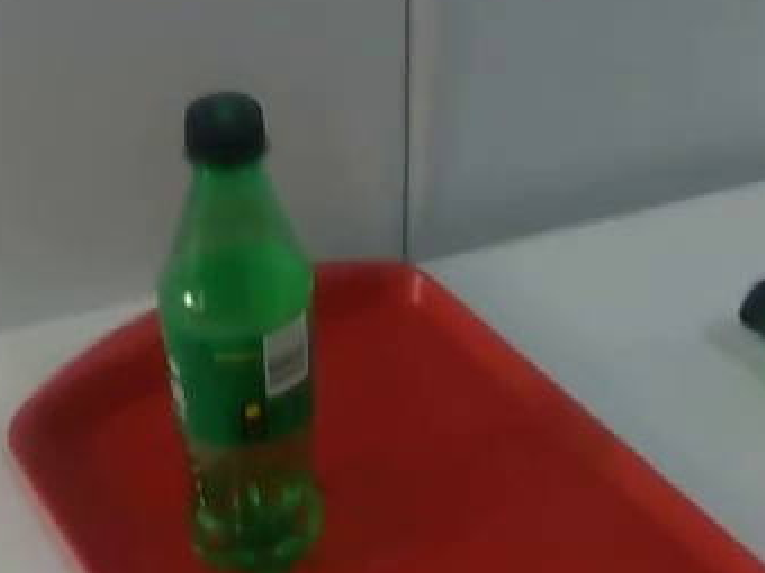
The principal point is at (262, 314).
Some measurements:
How is the bottle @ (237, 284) positioned relative to the camera? Give its x, y, z in cm, where the axes are x forward, y right, z up.
Answer: (51.2, -1.0, 1.2)
